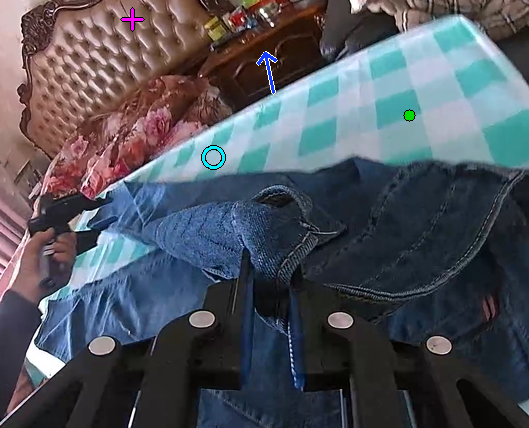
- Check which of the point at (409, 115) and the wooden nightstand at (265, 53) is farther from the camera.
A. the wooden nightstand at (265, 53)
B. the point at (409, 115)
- A. the wooden nightstand at (265, 53)
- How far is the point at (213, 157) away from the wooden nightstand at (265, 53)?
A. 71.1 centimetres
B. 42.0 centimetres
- A. 71.1 centimetres
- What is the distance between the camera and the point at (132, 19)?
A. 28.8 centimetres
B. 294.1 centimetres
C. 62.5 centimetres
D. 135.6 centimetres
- D. 135.6 centimetres
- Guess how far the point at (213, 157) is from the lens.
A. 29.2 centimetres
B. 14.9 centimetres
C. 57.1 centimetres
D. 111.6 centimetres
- C. 57.1 centimetres
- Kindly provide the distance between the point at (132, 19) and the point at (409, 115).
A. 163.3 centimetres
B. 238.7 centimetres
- A. 163.3 centimetres
